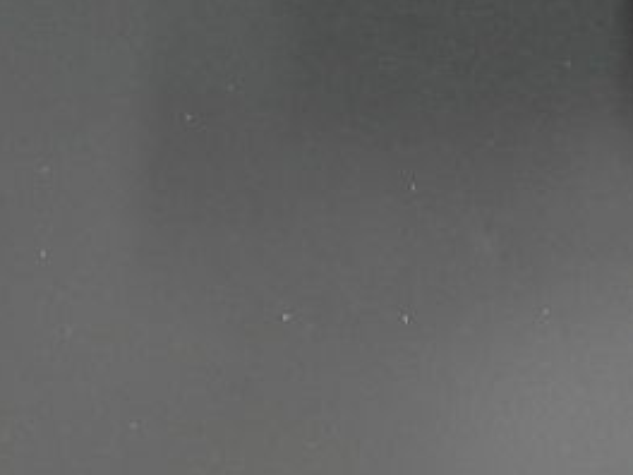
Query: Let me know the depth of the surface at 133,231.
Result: Its depth is about 31.1 cm.
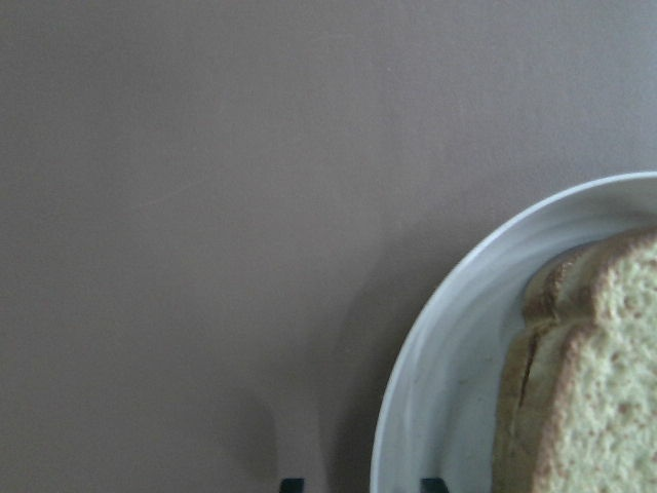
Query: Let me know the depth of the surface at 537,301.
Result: Its depth is about 16.3 cm.
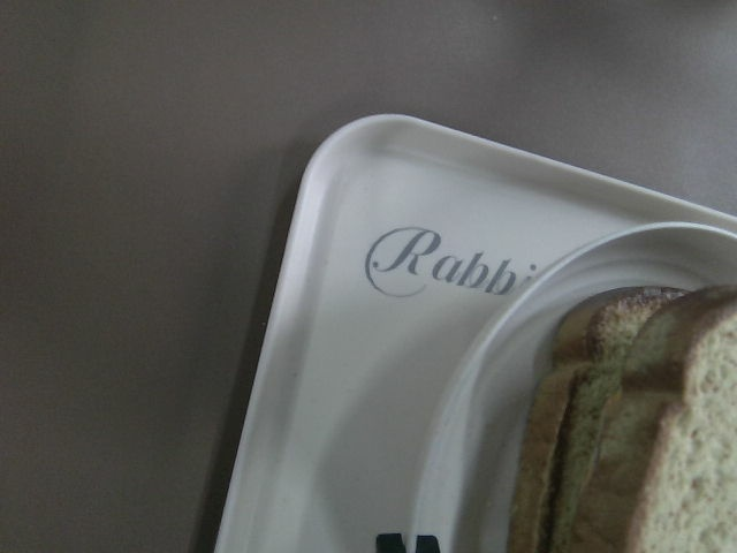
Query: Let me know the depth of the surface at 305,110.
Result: Its depth is about 19.9 cm.
